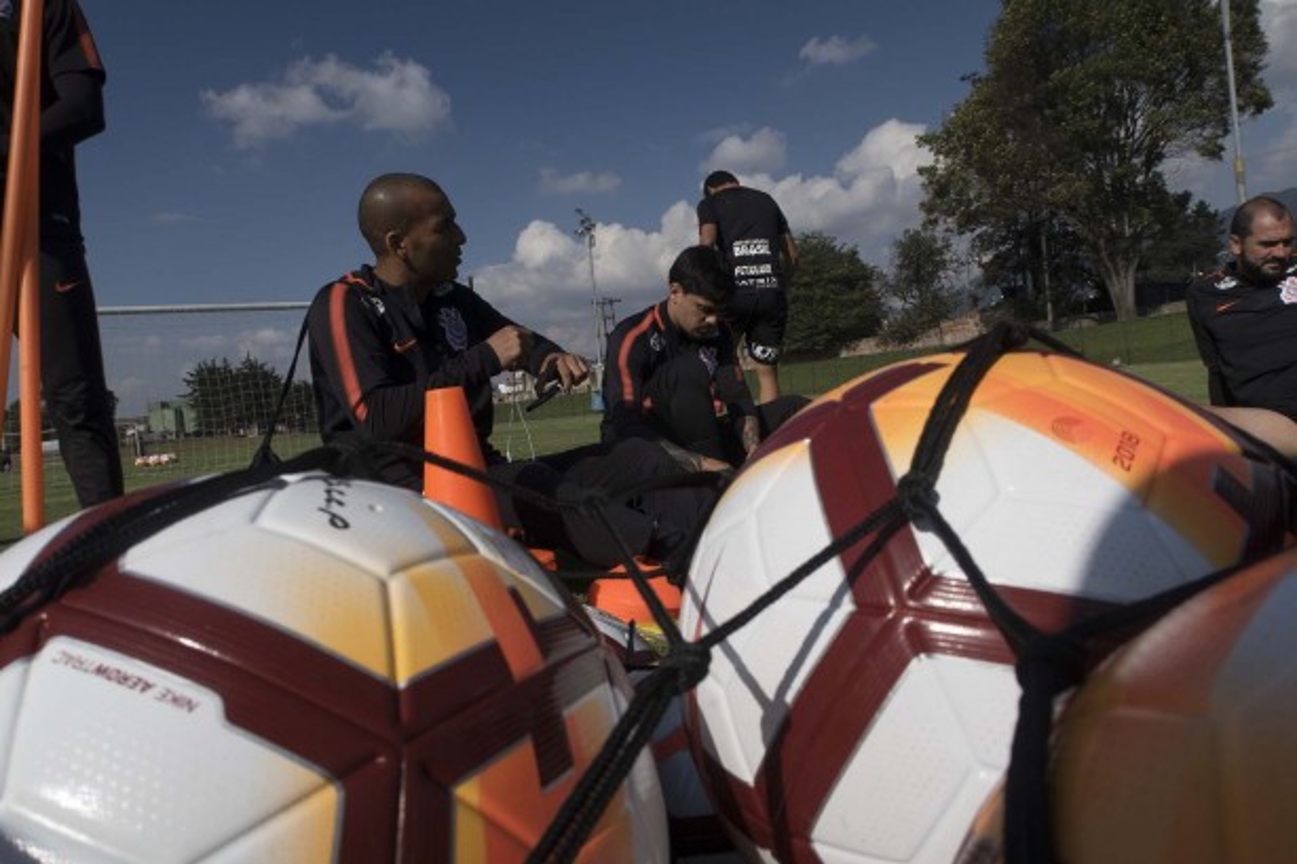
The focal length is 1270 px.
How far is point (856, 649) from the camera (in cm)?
216.1
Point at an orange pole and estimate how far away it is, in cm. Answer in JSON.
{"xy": [28, 389], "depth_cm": 340.4}
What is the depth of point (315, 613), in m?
2.065
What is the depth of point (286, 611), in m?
2.056
